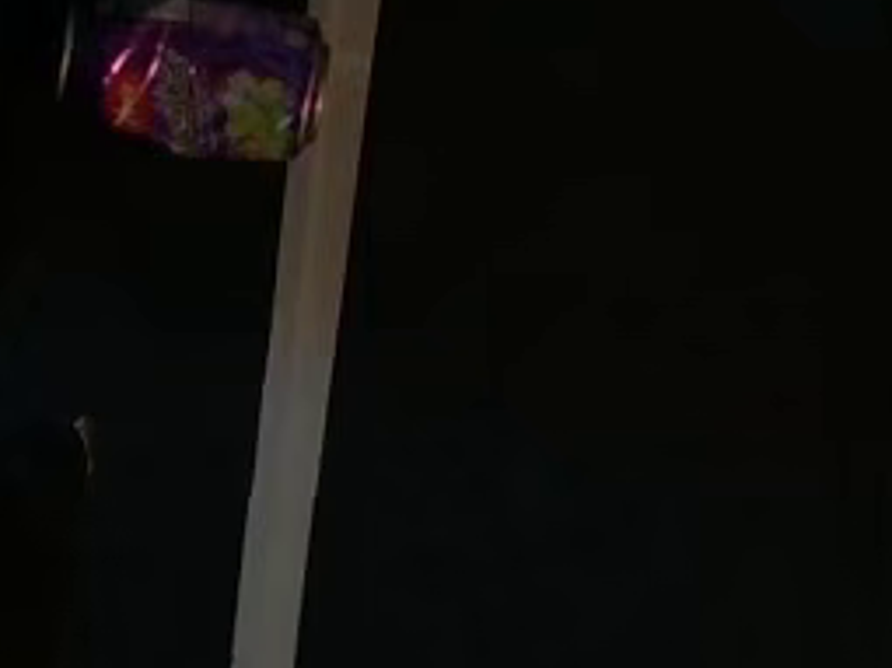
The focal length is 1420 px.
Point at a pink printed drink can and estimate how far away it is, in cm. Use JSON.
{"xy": [197, 71], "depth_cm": 49.3}
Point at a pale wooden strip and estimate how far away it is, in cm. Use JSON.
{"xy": [302, 327], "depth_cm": 56.7}
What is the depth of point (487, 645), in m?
0.621
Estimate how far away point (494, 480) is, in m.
0.600
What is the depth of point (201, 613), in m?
0.595
